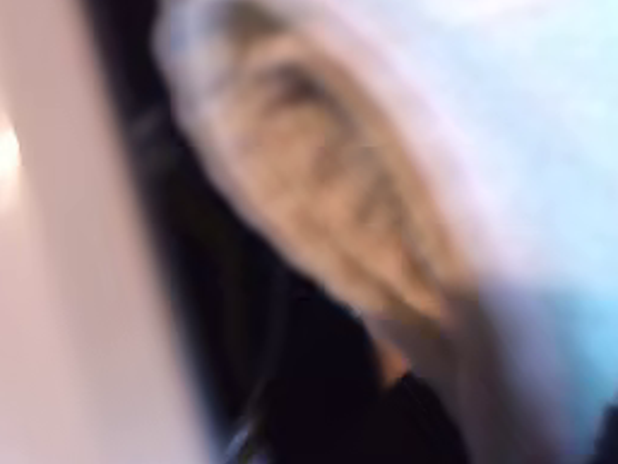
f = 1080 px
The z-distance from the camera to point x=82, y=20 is 8 inches.
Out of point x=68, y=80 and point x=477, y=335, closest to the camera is point x=477, y=335.
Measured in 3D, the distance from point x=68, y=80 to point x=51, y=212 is 1 inch.
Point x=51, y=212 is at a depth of 8 inches.
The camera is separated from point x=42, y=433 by 8 inches.
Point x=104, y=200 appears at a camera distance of 8 inches.
